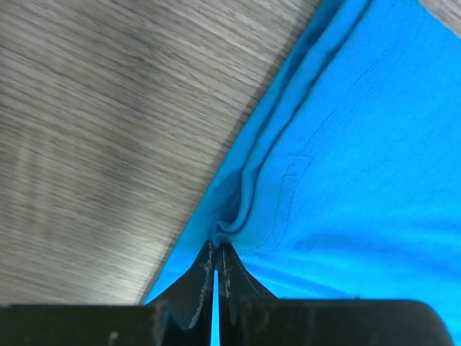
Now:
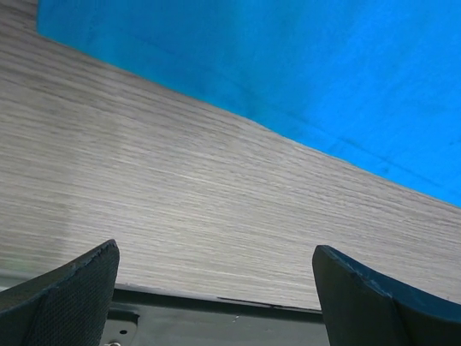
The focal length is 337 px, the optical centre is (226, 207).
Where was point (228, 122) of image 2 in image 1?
out of view
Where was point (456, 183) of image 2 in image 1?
out of view
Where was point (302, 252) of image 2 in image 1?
out of view
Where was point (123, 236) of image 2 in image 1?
out of view
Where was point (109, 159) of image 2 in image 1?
out of view
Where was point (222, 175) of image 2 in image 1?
out of view
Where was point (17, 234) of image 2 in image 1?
out of view
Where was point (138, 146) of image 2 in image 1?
out of view
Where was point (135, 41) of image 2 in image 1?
out of view
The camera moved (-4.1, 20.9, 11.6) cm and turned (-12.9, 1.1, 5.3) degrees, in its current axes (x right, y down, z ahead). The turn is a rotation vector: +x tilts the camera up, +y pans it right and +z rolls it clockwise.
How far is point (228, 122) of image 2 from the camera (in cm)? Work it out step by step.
Match in image 1: out of view, so can't triangulate
Estimated depth: about 18.2 cm
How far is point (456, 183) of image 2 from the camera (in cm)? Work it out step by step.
Match in image 1: out of view, so can't triangulate
Estimated depth: about 23.8 cm
